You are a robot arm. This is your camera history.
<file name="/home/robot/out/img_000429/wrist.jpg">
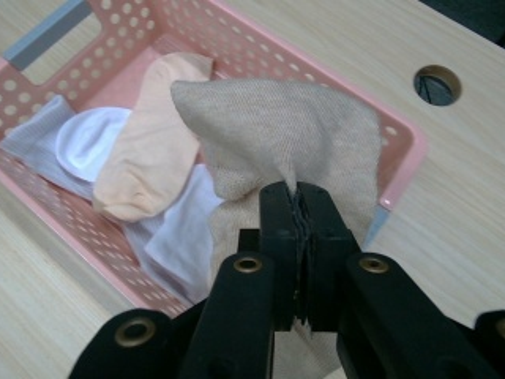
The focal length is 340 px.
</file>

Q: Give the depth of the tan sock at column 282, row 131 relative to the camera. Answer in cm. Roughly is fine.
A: That's 12 centimeters.
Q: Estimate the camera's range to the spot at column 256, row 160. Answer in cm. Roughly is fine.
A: Roughly 13 centimeters.
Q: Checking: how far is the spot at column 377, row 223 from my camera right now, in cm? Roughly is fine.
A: About 22 centimeters from the camera.
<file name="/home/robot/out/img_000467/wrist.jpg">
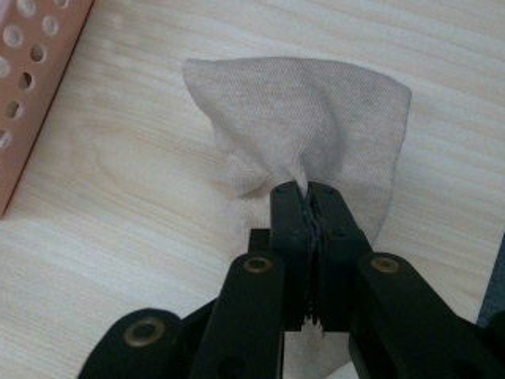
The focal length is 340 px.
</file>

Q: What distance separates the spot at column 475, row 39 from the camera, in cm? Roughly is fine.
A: The depth is 17 centimeters.
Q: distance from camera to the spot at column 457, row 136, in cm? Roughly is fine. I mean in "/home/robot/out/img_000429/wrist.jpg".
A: 32 centimeters.
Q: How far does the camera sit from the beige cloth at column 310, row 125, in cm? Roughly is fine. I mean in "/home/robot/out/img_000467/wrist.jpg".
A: The depth is 12 centimeters.
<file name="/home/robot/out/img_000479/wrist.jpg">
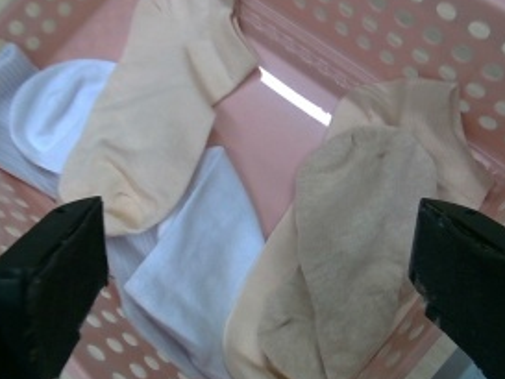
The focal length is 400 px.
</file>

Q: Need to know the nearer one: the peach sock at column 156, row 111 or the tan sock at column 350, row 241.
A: The tan sock.
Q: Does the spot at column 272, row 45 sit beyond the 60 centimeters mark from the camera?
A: no
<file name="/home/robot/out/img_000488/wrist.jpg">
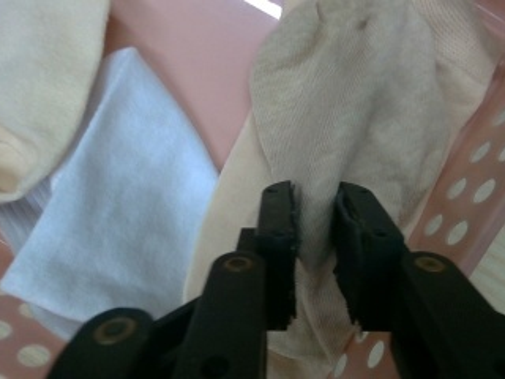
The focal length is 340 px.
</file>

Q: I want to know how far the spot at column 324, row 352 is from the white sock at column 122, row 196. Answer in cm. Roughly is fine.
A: My estimate is 9 centimeters.
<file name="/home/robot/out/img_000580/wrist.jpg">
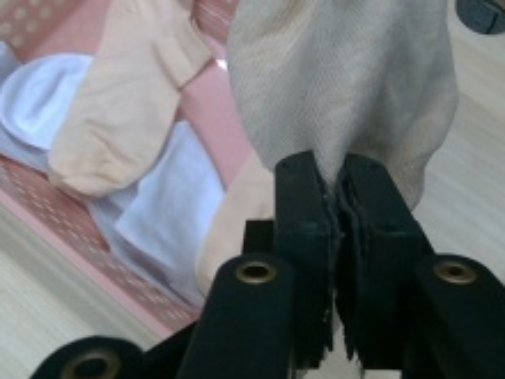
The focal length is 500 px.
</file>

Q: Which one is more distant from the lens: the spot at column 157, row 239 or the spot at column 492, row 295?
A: The spot at column 157, row 239, I'd say.
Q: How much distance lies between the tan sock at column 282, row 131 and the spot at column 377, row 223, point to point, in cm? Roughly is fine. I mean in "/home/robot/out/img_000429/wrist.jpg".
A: Roughly 13 centimeters.
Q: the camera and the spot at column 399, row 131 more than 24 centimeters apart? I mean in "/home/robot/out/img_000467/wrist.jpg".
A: no
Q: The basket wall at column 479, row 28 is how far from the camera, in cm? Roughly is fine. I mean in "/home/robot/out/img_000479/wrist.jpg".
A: 17 centimeters or so.
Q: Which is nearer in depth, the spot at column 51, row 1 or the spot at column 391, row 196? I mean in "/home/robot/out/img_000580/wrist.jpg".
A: Should be the spot at column 391, row 196.
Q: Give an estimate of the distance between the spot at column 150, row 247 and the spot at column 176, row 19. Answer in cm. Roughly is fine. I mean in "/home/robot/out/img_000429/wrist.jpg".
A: 22 centimeters
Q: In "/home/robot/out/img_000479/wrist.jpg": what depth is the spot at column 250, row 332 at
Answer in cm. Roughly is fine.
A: 20 centimeters from the camera.
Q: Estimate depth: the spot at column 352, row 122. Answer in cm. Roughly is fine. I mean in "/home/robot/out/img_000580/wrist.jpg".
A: I'd say 11 centimeters.
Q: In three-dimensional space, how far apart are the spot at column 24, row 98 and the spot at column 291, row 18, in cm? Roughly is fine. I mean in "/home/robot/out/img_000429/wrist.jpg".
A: I'd say 27 centimeters.
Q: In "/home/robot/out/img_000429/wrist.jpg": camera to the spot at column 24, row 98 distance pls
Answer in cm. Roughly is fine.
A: Close to 29 centimeters.
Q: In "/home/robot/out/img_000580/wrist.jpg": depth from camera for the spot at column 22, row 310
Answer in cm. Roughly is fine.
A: 34 centimeters.
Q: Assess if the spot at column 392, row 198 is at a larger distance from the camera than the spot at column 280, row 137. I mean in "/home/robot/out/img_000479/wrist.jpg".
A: no
